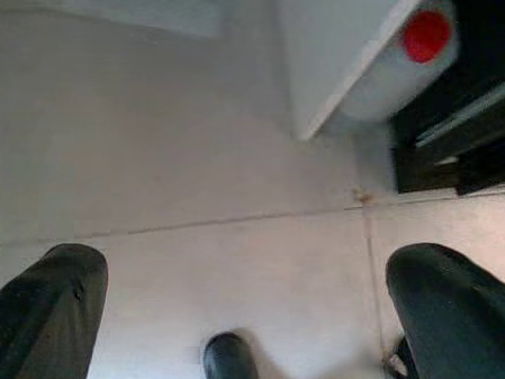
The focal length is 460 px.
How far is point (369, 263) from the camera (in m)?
0.643
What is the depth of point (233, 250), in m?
0.633
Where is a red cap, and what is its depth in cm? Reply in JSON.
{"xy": [426, 36], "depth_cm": 42.3}
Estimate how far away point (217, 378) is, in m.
0.587
